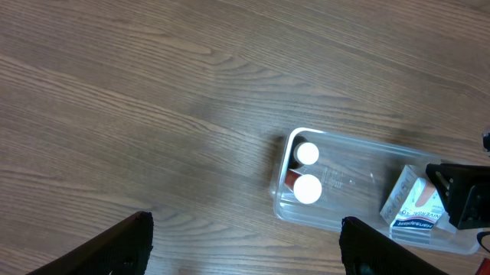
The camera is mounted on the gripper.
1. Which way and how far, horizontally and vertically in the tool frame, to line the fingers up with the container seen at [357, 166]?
right by 0.203 m; down by 0.174 m
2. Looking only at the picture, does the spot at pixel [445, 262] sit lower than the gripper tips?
yes
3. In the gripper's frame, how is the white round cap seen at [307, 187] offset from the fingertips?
right by 0.073 m; down by 0.111 m; forward by 0.170 m
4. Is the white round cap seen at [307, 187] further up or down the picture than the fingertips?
up
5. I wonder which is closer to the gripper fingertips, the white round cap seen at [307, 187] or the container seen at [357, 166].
white round cap
